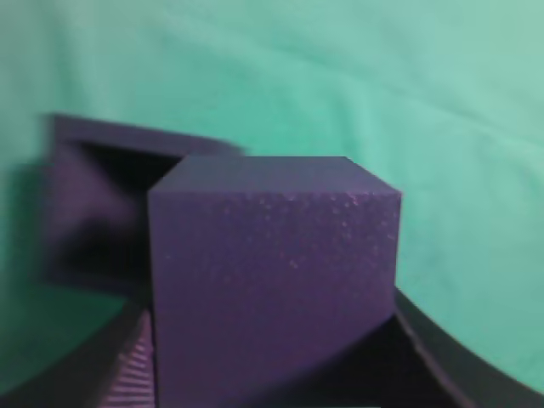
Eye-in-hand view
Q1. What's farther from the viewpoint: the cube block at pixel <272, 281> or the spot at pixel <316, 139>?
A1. The spot at pixel <316, 139>

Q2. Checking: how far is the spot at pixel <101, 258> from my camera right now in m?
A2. 0.201 meters

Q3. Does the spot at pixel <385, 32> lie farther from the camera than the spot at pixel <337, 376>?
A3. Yes

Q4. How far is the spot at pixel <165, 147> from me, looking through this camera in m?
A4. 0.187 meters

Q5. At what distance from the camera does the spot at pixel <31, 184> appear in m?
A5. 0.278 meters

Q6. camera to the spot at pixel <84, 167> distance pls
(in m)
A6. 0.195 meters

